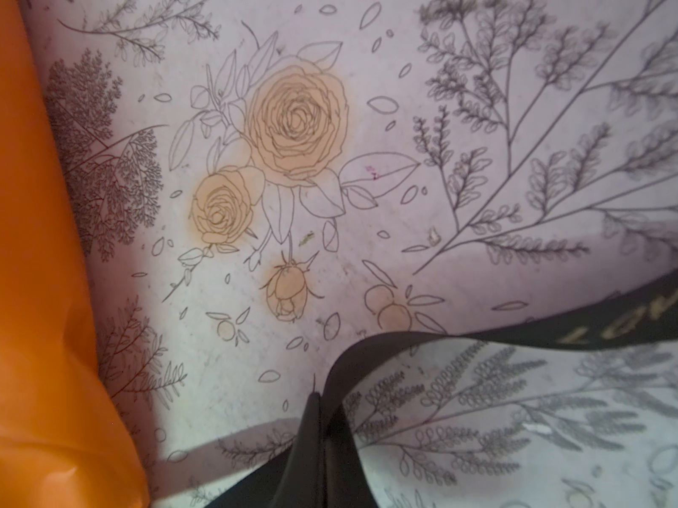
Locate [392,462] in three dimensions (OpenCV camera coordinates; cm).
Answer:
(1.7, 6.4, 9.7)

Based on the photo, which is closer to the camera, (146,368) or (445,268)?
(445,268)

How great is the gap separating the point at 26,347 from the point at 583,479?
17.0 cm

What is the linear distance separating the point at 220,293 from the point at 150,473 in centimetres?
8.3

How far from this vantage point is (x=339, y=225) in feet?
0.320

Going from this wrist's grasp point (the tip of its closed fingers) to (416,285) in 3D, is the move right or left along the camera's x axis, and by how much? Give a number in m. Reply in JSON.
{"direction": "right", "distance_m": 0.030}

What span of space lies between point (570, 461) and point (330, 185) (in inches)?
4.07

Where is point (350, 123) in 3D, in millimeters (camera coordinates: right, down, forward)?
(4, -41, 95)

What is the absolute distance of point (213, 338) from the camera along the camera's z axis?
11.1 centimetres

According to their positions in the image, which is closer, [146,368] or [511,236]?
[511,236]

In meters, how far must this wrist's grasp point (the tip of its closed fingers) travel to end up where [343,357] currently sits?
0.017

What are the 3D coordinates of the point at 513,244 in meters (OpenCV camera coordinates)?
(0.051, -0.003, 0.086)

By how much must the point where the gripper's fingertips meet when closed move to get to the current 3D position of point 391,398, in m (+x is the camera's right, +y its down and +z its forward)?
(0.023, -0.004, 0.000)

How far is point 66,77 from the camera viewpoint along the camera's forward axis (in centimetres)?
12.4

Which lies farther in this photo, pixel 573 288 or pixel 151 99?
pixel 151 99

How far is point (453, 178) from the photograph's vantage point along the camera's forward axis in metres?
0.089

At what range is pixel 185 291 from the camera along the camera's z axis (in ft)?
0.371

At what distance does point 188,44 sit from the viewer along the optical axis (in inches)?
4.27

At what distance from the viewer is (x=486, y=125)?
86 mm

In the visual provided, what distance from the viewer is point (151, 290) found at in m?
0.117

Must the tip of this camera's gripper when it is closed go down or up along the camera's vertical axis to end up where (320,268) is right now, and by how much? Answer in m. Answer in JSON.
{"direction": "up", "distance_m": 0.044}

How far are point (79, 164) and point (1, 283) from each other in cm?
6.5

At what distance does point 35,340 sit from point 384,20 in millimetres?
149

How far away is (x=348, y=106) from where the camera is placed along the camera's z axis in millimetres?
95

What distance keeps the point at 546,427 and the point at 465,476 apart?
2.8 centimetres
